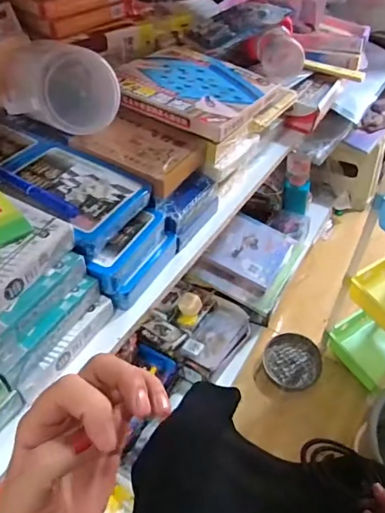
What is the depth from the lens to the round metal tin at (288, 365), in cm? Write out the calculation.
Edge pixels: (261, 362), (322, 362)
Physical size across the line of sight: about 15.3 cm
Apparent size = 322 - 261 = 61 px
Focal length: about 430 px
Distance = focal length * physical size / apparent size = 430 * 15.3 / 61 = 107.9 cm
